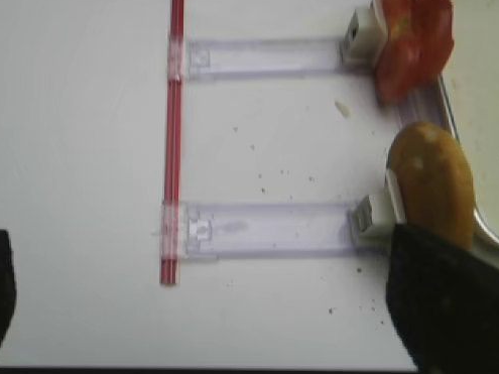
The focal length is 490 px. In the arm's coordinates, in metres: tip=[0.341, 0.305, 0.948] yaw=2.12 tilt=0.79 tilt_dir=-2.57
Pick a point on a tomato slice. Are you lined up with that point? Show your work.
Tomato slice: at (415, 4)
Where the gripper would land if lowered vertically: (205, 324)
Error right in the picture ≈ 0.142 m
Error up in the picture ≈ 0.196 m
Picture right, in the arm's axes = (cos(yaw), sin(yaw)) = (cos(2.12), sin(2.12)) = (-0.522, 0.853)
Picture up, in the arm's axes = (-sin(yaw), cos(yaw)) = (-0.853, -0.522)
Move = error right * picture right + error up * picture up = 0.142 * (-0.522, 0.853) + 0.196 * (-0.853, -0.522) = (-0.241, 0.019) m
New position = tip + move = (0.341, 0.305) + (-0.241, 0.019) = (0.100, 0.324) m
Distance to move = sqrt((-0.241)^2 + 0.019^2) = 0.242 m
Lined up (within 0.02 m)? 0.242 >= 0.02, so no
